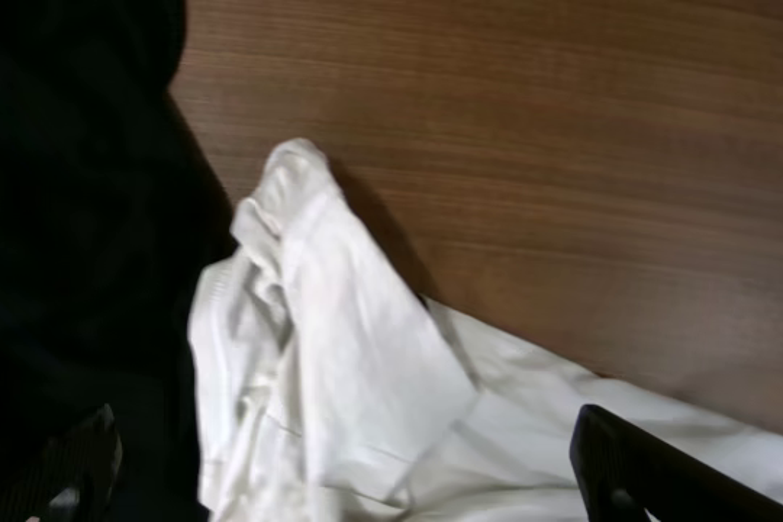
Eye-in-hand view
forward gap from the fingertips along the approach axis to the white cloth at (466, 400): 14.1 cm
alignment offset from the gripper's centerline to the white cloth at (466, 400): 6.9 cm right, 12.2 cm down
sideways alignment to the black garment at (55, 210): 16.4 cm left
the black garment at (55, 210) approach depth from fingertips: 17.7 cm
